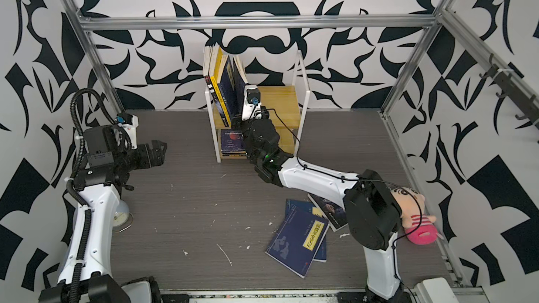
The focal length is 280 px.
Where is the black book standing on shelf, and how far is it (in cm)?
(210, 85), 77.4 cm
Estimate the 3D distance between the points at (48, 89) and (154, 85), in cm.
41.3
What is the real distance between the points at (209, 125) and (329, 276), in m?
0.577
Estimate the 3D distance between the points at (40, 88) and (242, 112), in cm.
58.2
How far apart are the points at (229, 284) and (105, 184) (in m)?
0.487
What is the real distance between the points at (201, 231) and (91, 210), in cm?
46.5
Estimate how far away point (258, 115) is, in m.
0.733
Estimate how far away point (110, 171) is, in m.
0.548
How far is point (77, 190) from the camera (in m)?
0.527
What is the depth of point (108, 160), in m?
0.599
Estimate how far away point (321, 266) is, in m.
0.838
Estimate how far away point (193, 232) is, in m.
0.905
